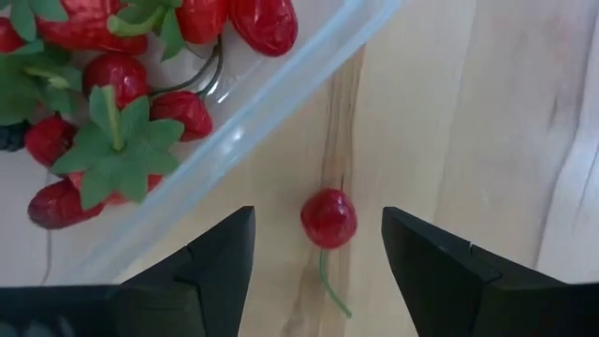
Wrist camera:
Prompt: Compute the depth of the container wall seen at (253, 111) in camera coordinates. [inches]
Response: 5.2

Prompt: Judging from the image, how far is the surface at (367, 159) from the container wall seen at (253, 111) in inches?
Response: 2.2

Prompt: Which lies at the greater depth: the surface at (543, 260) or the surface at (80, 30)?
Response: surface at (543, 260)

Prompt: Give the depth of the surface at (367, 159) relative to the camera. [inches]
Response: 5.4

